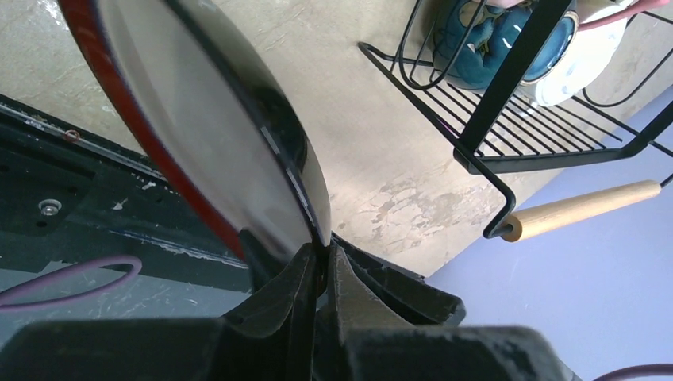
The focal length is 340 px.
Between pixel (78, 128) and pixel (21, 319), how much farther out is the latter? I need it in cm.

8.4 centimetres

Could you work out the distance between pixel (78, 128) and pixel (21, 319)? I need it in cm.

22.0 centimetres

How far does pixel (56, 96) lie from the point of view of this shot? I need it in cm.

21.8 centimetres

How far from pixel (144, 157) is pixel (279, 116)? I need it in cm.

20.7 centimetres

